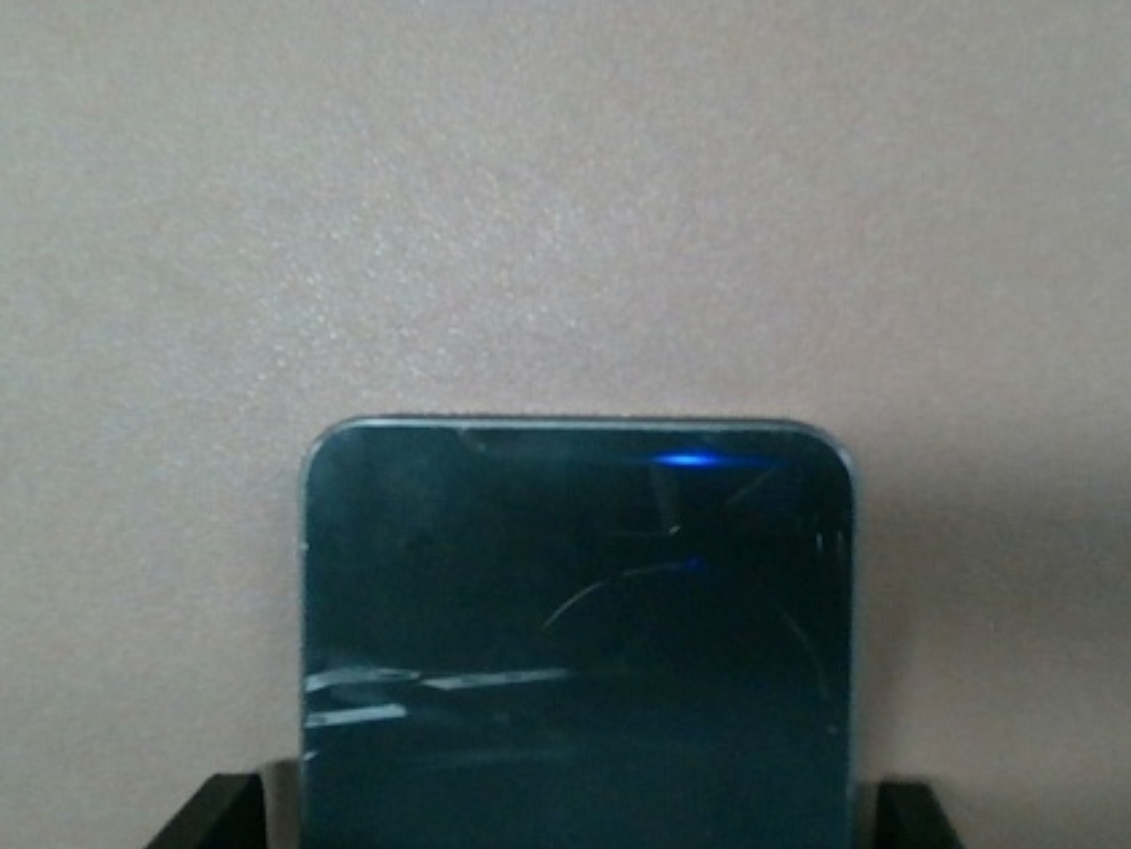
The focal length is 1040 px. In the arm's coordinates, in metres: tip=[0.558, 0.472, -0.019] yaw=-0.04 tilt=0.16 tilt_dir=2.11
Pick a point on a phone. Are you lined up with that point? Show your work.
Phone: at (573, 707)
Spot straight below the gripper: (580, 807)
Gap right in the image ≈ 0.004 m
Gap up in the image ≈ 0.024 m
Image right, in the arm's axes = (cos(yaw), sin(yaw)) = (cos(-0.04), sin(-0.04)) = (0.999, -0.040)
Image up, in the arm's axes = (-sin(yaw), cos(yaw)) = (0.040, 0.999)
Move = gap right × image right + gap up × image up = 0.004 × (0.999, -0.040) + 0.024 × (0.040, 0.999) = (0.005, 0.024) m
Goal = tip + move = (0.558, 0.472) + (0.005, 0.024) = (0.563, 0.496) m
Length of the move = √(0.005² + 0.024²) = 0.025 m
Lined up (within 0.02 m)? 0.025 ≥ 0.02, so no
